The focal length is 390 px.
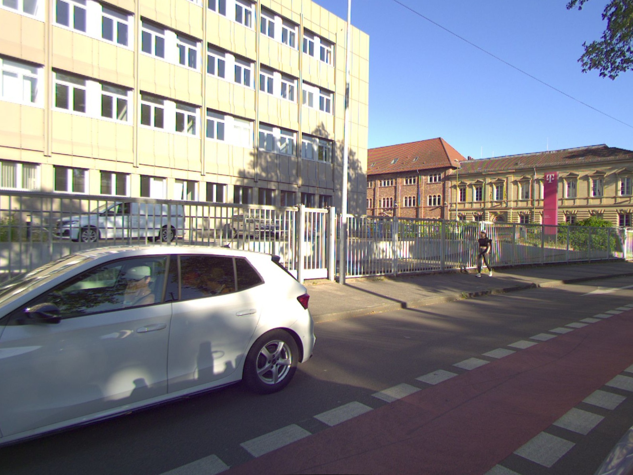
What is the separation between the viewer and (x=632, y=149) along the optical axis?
45030mm

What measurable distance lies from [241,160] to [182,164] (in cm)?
503

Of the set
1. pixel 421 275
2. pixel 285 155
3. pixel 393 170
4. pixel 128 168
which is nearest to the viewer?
pixel 421 275

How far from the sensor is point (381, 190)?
69.1 metres

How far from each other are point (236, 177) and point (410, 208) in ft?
133

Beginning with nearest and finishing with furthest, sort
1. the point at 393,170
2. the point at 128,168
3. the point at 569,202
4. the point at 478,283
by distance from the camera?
the point at 478,283 → the point at 128,168 → the point at 569,202 → the point at 393,170

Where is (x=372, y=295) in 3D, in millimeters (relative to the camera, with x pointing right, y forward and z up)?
(1303, 9150, -1313)

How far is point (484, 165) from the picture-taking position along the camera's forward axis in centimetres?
5735

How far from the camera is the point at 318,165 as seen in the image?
37170mm

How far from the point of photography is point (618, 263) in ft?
66.8

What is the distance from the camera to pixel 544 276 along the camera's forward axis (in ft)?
45.4

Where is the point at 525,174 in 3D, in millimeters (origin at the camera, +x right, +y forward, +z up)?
(28006, 51780, 8152)

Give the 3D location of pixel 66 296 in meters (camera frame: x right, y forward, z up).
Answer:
(-2.54, 4.08, -0.58)

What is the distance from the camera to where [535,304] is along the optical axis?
883cm

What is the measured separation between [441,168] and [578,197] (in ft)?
63.4

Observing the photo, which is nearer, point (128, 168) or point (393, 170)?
point (128, 168)

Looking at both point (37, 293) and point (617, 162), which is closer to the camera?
point (37, 293)

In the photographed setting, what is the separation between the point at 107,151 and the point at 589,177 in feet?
168

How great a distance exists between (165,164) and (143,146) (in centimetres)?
176

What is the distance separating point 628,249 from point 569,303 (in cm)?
1976

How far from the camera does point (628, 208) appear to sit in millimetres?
43973

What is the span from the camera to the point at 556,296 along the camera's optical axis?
10027mm

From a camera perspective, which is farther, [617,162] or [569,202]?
[569,202]
